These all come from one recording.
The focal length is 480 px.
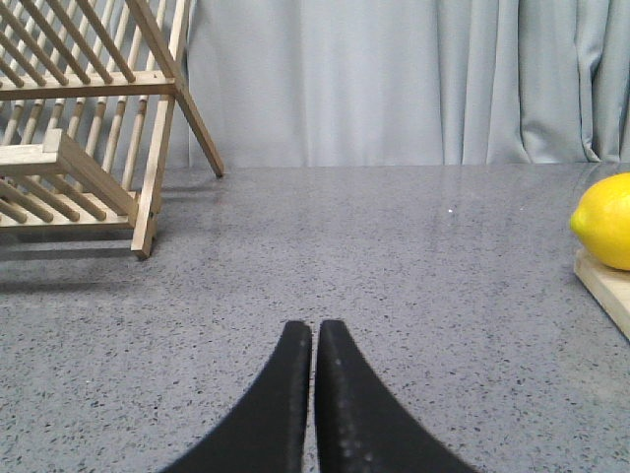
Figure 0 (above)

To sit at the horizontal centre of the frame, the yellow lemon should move left.
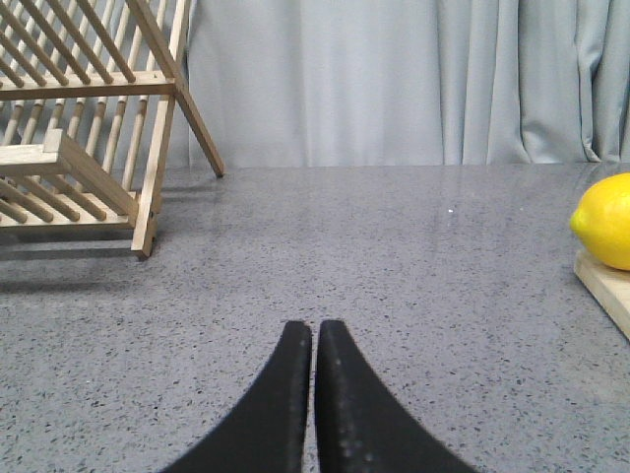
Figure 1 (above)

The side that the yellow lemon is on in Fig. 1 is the right.
